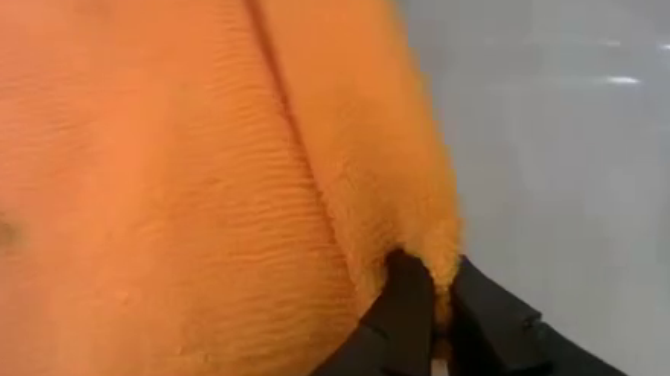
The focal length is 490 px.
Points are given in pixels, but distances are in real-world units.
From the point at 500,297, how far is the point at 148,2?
0.108m

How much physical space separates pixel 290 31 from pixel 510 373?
9.4 cm

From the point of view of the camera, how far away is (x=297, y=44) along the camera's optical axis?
12.1 cm

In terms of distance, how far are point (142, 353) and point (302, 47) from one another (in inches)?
3.02

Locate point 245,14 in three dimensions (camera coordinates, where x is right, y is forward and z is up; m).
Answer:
(-0.022, 0.126, 0.043)

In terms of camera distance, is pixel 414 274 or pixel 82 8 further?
pixel 82 8

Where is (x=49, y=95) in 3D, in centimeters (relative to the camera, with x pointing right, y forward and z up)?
(-6.4, 11.9, 2.1)

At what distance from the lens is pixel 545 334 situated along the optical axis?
67 mm

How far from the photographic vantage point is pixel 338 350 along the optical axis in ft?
0.212

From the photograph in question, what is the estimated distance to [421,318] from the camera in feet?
0.243

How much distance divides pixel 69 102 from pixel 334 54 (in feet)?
0.201

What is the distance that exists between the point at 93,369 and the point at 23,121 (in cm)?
5.7

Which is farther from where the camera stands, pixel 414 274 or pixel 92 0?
pixel 92 0

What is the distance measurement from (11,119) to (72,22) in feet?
0.090

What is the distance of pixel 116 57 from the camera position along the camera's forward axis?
12.4 cm

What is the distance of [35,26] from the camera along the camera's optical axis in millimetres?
124

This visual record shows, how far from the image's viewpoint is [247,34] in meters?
0.126

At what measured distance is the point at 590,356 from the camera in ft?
0.199

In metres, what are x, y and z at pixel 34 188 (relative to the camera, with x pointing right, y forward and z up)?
(-0.064, 0.113, 0.000)

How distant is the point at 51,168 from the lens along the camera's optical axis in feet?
0.376

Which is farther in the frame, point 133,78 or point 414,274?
point 133,78
